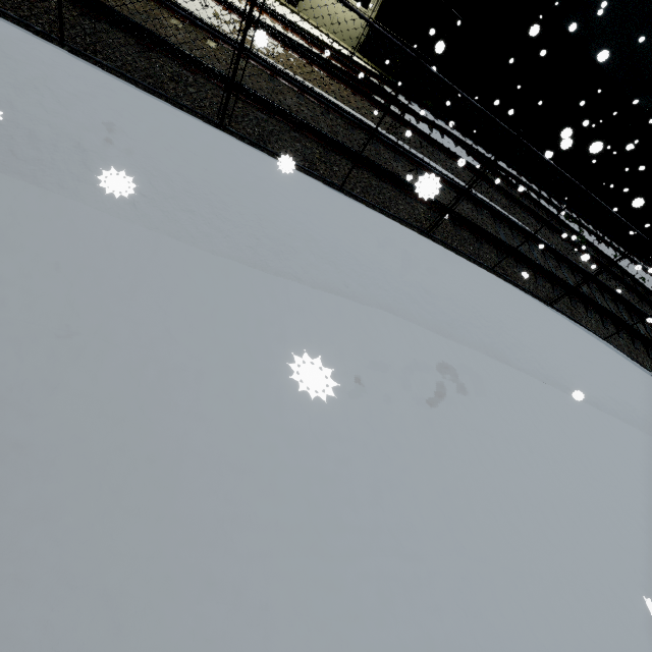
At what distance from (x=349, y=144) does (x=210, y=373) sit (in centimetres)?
645

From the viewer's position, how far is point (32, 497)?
166cm

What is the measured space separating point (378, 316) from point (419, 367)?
76 cm

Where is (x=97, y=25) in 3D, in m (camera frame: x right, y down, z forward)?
(-3.28, -4.30, 4.67)

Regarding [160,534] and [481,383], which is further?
[481,383]

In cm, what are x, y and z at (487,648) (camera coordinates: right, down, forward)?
(115, 229, 232)

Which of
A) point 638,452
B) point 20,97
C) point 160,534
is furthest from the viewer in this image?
point 638,452

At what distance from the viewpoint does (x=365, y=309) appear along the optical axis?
12.8 ft

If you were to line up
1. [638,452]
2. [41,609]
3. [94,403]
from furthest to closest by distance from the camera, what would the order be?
[638,452] → [94,403] → [41,609]

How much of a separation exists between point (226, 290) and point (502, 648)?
11.6 feet

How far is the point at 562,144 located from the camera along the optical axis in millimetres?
5688

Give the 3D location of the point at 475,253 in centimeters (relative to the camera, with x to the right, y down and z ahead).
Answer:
(329, -160, 718)

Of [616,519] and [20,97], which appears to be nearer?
[20,97]

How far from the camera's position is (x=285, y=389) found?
8.97ft

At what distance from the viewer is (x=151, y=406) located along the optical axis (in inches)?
85.3

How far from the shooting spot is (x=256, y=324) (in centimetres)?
297

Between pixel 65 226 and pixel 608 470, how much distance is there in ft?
22.5

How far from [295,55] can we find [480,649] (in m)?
11.9

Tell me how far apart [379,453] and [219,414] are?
1401 millimetres

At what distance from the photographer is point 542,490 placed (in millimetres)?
3582

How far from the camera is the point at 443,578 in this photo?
246 centimetres

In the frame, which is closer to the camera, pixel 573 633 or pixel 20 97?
pixel 573 633

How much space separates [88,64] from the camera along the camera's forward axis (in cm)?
431
